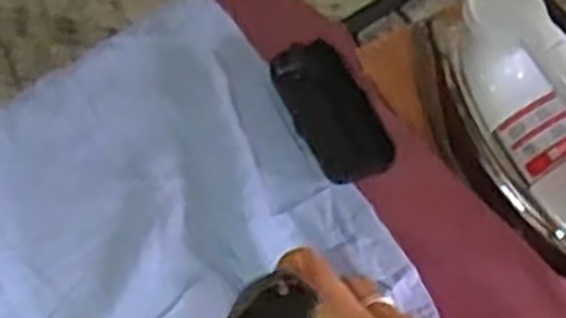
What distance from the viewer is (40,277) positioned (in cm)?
63.2

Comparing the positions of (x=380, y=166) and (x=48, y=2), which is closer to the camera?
(x=380, y=166)

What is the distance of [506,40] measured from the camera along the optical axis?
0.658m

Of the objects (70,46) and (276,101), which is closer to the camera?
(276,101)

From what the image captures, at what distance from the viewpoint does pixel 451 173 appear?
2.303 ft

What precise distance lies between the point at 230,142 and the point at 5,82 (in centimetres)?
54.0

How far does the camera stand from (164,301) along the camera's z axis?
631mm

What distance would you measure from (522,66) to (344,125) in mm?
132

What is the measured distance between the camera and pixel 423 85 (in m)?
0.749

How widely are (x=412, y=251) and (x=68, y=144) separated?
0.795 ft

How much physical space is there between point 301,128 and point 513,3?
166 mm

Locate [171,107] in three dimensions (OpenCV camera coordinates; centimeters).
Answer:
(-7.7, -3.5, 69.3)

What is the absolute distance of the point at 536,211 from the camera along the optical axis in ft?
2.233

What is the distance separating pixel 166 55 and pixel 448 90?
206 millimetres

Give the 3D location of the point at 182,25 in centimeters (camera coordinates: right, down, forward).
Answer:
(-7.3, -9.7, 73.8)

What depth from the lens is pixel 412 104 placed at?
751 millimetres

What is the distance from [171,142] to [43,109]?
0.091 metres

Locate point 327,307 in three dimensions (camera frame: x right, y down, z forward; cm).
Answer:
(1.5, 5.1, 34.0)

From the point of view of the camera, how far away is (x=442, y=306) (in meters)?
0.646

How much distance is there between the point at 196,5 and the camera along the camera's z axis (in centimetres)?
75.0
